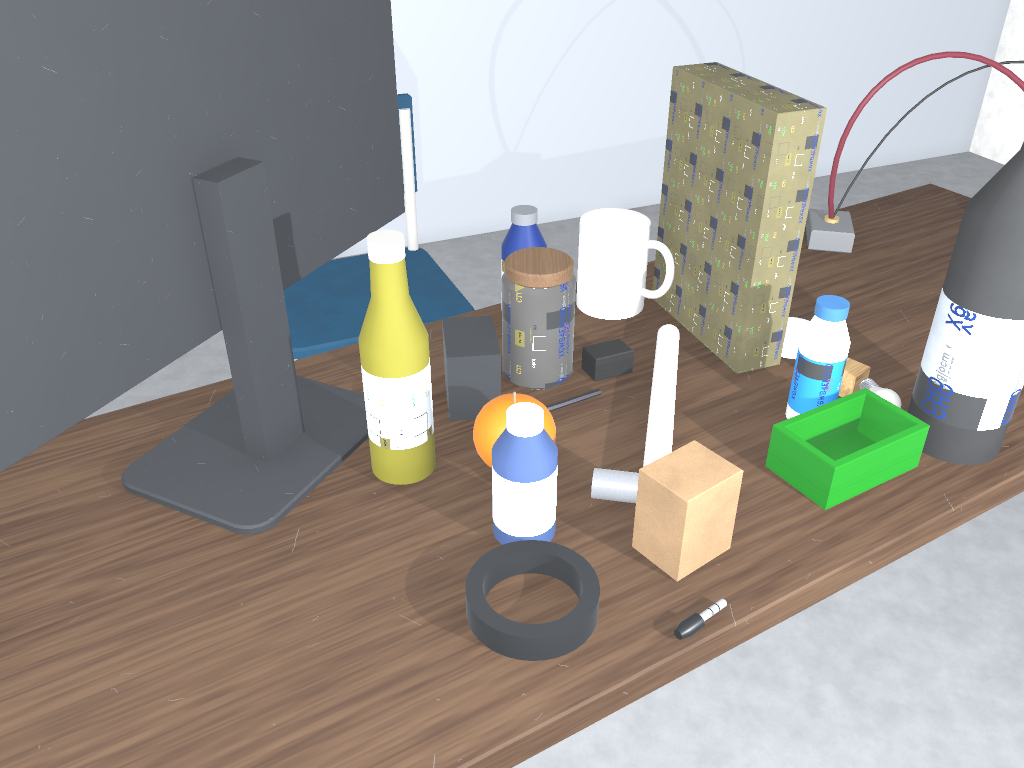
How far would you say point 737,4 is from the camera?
3520mm

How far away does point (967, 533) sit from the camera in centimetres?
210.6

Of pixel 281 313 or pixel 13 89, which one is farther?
pixel 281 313

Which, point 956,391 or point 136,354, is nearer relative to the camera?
point 136,354

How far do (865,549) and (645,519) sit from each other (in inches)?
7.54

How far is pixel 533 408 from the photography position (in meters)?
0.72

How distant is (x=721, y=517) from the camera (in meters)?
0.72

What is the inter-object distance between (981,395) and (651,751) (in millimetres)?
1050

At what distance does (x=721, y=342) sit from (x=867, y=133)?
3.56 metres

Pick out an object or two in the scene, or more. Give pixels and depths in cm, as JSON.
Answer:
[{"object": "bottle", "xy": [820, 357], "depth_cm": 85.9}, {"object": "box", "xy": [686, 509], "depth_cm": 68.5}]

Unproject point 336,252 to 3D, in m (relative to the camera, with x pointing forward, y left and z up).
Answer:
(0.906, 0.175, 0.131)

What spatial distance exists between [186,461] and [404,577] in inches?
10.15

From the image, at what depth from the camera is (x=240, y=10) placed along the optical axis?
0.71m

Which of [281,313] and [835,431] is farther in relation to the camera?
[835,431]

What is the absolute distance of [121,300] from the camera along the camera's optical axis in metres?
0.67

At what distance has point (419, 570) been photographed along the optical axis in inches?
29.03

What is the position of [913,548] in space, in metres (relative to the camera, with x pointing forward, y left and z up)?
(0.794, -0.352, -0.144)

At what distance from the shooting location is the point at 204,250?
73.9 centimetres
